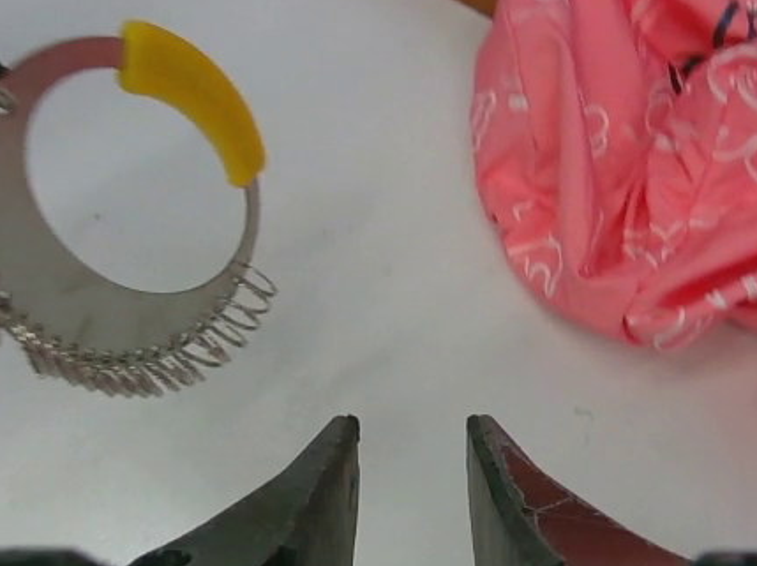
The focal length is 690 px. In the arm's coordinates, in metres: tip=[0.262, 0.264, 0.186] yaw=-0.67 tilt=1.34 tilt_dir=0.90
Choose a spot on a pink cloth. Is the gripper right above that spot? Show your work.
Pink cloth: at (729, 117)
Going straight down, the gripper lands at: (411, 558)
Error right in the image ≈ 0.143 m
Error up in the image ≈ 0.179 m
Image right, in the arm's axes = (cos(yaw), sin(yaw)) = (cos(-0.67), sin(-0.67)) = (0.784, -0.621)
Image up, in the arm's axes = (-sin(yaw), cos(yaw)) = (0.621, 0.784)
Move = error right × image right + error up × image up = 0.143 × (0.784, -0.621) + 0.179 × (0.621, 0.784) = (0.223, 0.052) m
Target = tip + move = (0.262, 0.264) + (0.223, 0.052) = (0.485, 0.316) m
Length of the move = √(0.223² + 0.052²) = 0.229 m
Lined up (within 0.02 m)? 0.229 ≥ 0.02, so no
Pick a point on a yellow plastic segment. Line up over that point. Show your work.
Yellow plastic segment: at (164, 69)
Going straight down, the gripper lands at: (411, 558)
Error right in the image ≈ -0.061 m
Error up in the image ≈ 0.083 m
Image right, in the arm's axes = (cos(yaw), sin(yaw)) = (cos(-0.67), sin(-0.67)) = (0.784, -0.621)
Image up, in the arm's axes = (-sin(yaw), cos(yaw)) = (0.621, 0.784)
Move = error right × image right + error up × image up = -0.061 × (0.784, -0.621) + 0.083 × (0.621, 0.784) = (0.004, 0.103) m
Target = tip + move = (0.262, 0.264) + (0.004, 0.103) = (0.266, 0.367) m
Length of the move = √(0.004² + 0.103²) = 0.103 m
Already lined up (within 0.02 m)? 0.103 ≥ 0.02, so no
